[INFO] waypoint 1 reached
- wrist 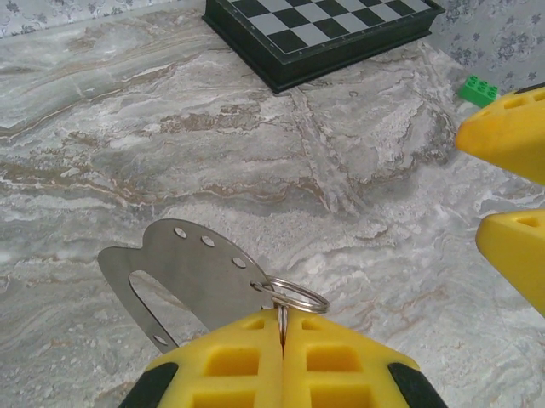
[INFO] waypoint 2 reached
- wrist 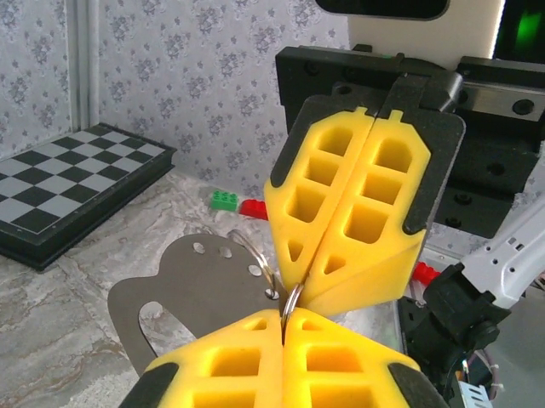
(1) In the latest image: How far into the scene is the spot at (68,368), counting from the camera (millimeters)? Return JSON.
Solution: {"value_mm": 339}
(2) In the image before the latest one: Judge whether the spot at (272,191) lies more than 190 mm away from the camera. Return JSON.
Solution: {"value": true}
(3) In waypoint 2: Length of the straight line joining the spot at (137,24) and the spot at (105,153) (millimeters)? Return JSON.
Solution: {"value_mm": 270}
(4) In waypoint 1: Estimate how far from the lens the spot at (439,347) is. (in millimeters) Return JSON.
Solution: {"value_mm": 298}
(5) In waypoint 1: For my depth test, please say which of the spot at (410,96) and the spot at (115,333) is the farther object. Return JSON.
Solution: {"value": "spot at (410,96)"}
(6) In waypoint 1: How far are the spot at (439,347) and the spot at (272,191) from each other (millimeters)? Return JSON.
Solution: {"value_mm": 216}
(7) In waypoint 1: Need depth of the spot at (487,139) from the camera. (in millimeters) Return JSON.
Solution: {"value_mm": 177}
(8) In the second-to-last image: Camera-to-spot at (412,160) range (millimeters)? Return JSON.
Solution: {"value_mm": 414}
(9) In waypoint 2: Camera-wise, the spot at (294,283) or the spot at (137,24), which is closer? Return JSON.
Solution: {"value": "spot at (294,283)"}
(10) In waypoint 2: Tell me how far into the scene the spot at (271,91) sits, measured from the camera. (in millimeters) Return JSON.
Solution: {"value_mm": 670}
